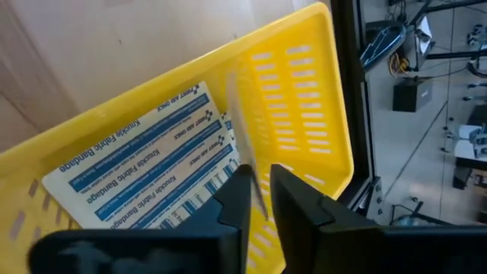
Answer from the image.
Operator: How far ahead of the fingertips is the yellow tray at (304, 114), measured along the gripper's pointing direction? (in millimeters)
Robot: 60
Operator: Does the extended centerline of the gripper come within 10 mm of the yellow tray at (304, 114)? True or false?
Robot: false
